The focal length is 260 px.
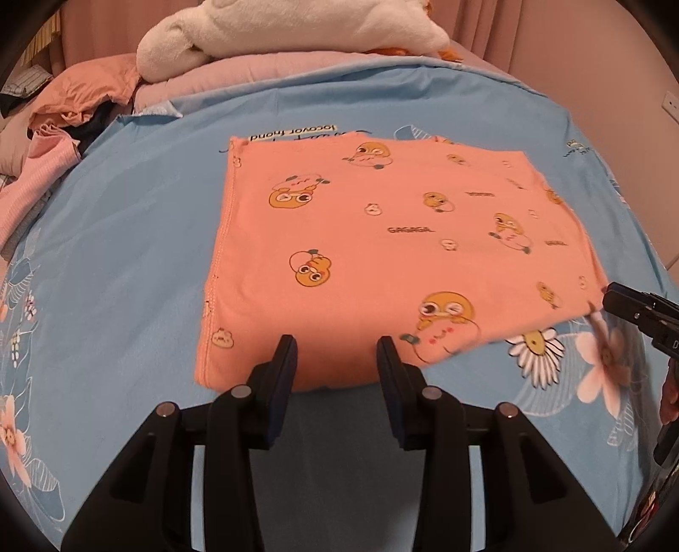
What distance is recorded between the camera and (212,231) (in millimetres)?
186

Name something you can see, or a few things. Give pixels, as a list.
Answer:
- blue bedsheet (106, 263)
- white plush blanket (288, 30)

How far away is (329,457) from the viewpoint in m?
0.107

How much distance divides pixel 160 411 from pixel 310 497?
0.278 ft

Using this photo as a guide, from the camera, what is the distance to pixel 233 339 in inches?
5.28

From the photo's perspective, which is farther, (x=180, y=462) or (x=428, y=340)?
(x=428, y=340)

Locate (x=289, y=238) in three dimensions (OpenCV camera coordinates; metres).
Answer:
(-0.034, -0.026, 0.171)

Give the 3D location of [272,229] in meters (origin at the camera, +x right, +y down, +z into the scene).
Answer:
(-0.047, -0.034, 0.175)

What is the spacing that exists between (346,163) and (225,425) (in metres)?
0.219

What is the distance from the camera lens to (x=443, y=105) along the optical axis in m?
0.334

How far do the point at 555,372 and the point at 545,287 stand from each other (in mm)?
65

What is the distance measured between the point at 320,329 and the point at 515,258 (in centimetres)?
15.5

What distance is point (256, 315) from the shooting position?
144 mm

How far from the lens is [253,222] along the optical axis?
0.179m

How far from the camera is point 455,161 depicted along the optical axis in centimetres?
24.0

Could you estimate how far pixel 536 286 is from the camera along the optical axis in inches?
6.05

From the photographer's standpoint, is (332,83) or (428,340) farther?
(332,83)
